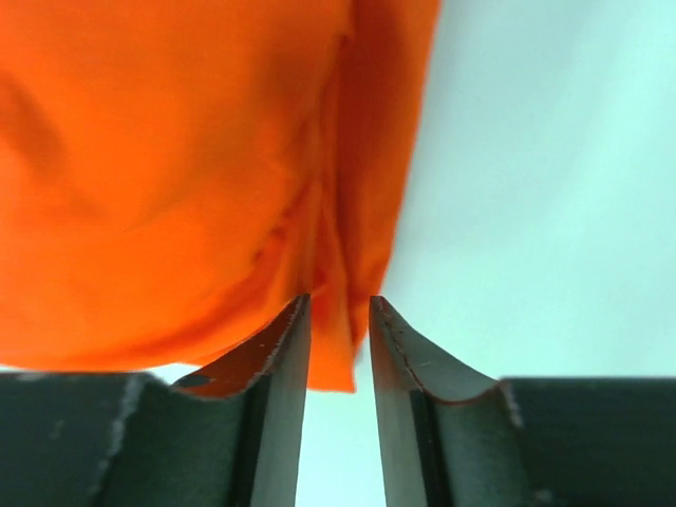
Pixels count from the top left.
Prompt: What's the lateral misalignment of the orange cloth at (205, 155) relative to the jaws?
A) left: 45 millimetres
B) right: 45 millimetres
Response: A) left: 45 millimetres

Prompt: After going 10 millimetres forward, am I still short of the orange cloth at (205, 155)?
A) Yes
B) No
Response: A) Yes

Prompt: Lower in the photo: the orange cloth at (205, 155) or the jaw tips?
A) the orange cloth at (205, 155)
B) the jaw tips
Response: B) the jaw tips

